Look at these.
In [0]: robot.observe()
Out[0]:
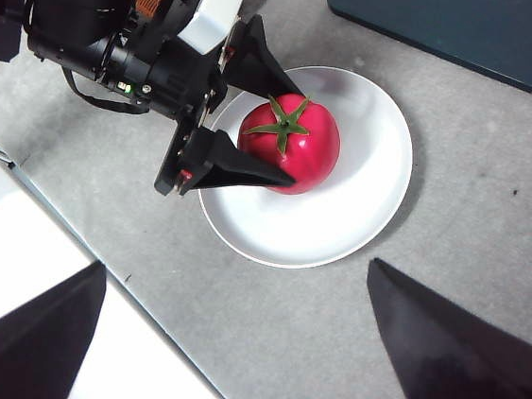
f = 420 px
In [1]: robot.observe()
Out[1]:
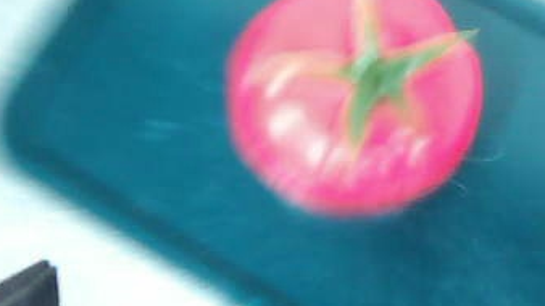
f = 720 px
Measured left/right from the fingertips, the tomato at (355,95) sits 8 mm to the right.
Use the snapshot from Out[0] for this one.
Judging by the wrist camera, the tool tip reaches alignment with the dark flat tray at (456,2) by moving up.
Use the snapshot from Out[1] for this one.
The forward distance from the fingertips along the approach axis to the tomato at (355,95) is 90 mm.
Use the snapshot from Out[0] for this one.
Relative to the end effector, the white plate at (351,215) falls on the right.
